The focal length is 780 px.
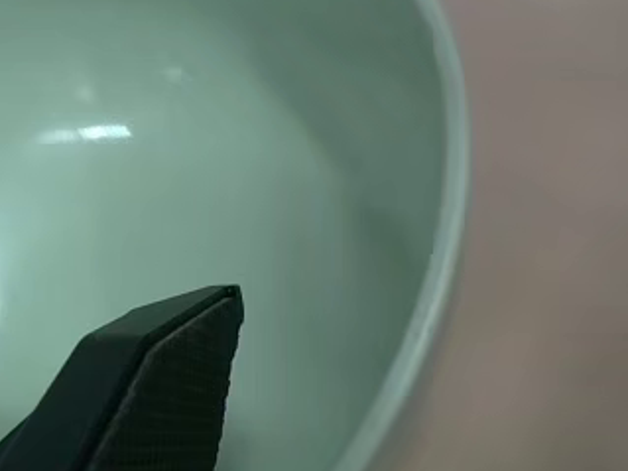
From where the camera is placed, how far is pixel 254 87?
0.538ft

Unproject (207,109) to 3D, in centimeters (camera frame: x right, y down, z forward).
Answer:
(-2.2, -2.7, 17.0)

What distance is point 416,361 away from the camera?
0.112 metres

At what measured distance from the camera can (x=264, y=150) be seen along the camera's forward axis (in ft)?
0.526

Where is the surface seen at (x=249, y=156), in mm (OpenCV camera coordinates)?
(-13, -16, 162)

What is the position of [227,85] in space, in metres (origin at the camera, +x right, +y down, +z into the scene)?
(-0.018, -0.031, 0.168)

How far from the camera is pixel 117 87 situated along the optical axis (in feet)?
0.584

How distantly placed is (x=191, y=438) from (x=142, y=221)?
0.297 ft

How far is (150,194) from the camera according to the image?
17.1 cm

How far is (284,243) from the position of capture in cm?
14.9

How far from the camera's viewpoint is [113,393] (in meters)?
0.072

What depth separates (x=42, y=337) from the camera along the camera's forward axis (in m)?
0.170

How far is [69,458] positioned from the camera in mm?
65
